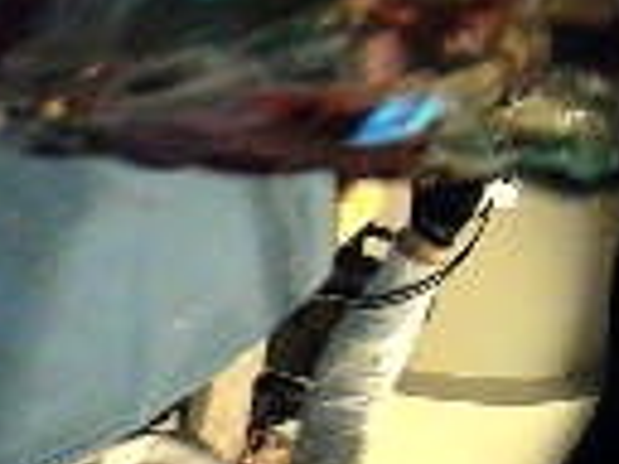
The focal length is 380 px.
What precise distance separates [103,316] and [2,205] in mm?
112

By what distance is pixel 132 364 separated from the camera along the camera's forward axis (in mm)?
267

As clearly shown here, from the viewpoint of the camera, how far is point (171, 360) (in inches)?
12.52

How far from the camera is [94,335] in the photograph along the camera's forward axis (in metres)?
0.221

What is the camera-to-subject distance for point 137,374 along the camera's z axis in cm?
27.6

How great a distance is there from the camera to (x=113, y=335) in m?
0.240

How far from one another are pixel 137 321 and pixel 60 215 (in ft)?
0.375

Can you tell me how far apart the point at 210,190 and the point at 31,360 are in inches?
8.36

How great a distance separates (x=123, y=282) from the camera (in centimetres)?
24.1

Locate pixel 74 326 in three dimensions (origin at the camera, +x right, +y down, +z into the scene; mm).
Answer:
(-134, 63, 203)

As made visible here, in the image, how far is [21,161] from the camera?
0.150 meters

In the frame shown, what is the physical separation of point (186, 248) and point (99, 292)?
10.1 cm

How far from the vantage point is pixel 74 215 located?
19.0 cm

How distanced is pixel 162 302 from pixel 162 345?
0.040 m

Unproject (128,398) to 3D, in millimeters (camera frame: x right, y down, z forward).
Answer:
(-123, 135, 269)

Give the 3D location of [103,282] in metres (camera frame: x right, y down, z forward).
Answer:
(-0.125, 0.036, 0.222)

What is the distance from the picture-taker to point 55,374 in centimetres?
19.3
